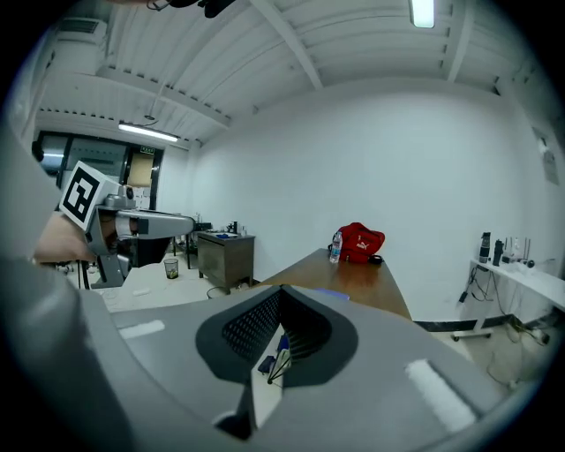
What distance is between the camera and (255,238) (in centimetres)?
171.1

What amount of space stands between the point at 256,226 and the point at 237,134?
162.4 cm

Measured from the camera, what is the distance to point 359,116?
1.026 meters

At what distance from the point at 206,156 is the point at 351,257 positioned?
3159 mm

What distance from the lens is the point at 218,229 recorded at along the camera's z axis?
2.143 meters

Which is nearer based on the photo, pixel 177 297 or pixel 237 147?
pixel 177 297

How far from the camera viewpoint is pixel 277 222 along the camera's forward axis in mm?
1535

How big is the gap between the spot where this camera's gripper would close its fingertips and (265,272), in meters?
1.646

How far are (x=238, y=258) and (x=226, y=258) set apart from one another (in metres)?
0.174

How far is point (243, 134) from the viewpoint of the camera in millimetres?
1872

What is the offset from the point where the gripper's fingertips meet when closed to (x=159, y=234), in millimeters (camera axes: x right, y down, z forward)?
(-152, -39, 28)

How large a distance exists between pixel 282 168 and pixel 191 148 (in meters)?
2.785

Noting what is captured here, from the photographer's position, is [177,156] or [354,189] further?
[177,156]

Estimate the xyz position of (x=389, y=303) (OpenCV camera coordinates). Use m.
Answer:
(0.400, 0.301, 0.375)

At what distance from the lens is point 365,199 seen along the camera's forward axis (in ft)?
3.471

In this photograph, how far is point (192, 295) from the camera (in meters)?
1.353

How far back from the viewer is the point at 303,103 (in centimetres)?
134.0

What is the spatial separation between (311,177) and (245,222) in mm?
1042

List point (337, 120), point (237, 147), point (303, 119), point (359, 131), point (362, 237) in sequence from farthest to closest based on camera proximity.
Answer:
point (237, 147)
point (303, 119)
point (337, 120)
point (359, 131)
point (362, 237)

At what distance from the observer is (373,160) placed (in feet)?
3.287

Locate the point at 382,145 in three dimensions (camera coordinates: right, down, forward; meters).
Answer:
(0.910, -0.712, 0.946)

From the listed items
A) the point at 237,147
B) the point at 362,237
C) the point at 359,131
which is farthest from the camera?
the point at 237,147

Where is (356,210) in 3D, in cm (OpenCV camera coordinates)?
(65.5, -11.3, 110.5)

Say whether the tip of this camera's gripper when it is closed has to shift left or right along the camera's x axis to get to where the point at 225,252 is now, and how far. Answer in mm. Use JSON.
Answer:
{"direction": "left", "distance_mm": 630}

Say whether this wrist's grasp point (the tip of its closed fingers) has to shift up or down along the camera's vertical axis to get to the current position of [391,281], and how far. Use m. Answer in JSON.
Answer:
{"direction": "down", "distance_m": 0.248}

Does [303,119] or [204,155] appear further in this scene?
[204,155]

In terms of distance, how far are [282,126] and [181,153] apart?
283.9cm
